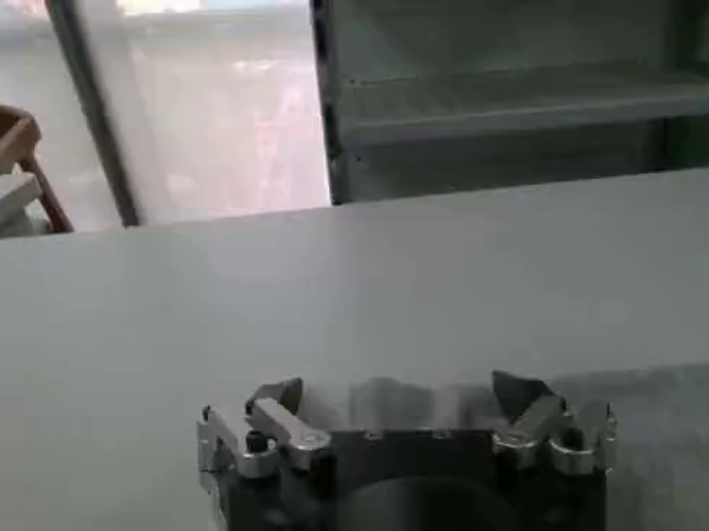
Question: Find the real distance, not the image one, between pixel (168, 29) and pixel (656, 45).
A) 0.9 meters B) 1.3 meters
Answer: B)

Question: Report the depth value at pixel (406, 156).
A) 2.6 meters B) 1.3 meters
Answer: B)

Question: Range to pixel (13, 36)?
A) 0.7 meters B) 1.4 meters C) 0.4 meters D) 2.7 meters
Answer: B)

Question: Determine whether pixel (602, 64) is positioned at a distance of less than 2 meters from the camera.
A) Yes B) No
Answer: A)

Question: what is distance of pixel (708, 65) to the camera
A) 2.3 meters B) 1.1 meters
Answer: B)

